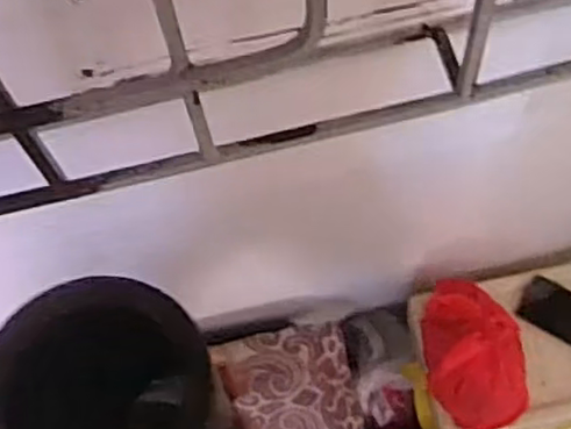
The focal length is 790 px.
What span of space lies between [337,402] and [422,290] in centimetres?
23.2

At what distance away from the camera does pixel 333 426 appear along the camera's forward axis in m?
1.250

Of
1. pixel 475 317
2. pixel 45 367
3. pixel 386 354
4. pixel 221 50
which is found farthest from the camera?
pixel 386 354

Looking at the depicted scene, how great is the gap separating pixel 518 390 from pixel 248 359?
1.376ft

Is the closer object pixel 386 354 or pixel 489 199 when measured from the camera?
pixel 489 199

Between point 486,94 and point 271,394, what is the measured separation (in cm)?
69.9

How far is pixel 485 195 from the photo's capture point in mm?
1206

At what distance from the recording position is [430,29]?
0.662 m

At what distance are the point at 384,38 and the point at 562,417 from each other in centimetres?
82.3

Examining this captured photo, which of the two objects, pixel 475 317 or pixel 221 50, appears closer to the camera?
pixel 221 50

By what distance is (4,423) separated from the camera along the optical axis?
361 mm

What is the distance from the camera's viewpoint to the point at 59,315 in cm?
37.4

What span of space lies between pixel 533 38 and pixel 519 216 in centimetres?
50.9

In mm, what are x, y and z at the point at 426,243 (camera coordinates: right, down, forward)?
(223, 46, 1243)

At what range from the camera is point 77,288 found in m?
0.380

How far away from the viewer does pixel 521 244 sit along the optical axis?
1268 millimetres

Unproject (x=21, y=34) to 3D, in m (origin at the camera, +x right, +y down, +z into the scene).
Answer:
(-0.187, -0.127, 0.576)

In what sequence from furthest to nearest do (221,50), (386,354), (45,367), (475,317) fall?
(386,354) > (475,317) > (221,50) > (45,367)

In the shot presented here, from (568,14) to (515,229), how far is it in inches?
21.76

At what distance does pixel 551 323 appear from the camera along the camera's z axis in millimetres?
1280

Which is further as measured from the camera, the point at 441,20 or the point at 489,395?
the point at 489,395

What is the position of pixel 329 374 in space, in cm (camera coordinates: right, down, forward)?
(7.1, 25.7, 125.9)

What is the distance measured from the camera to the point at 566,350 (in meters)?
1.267
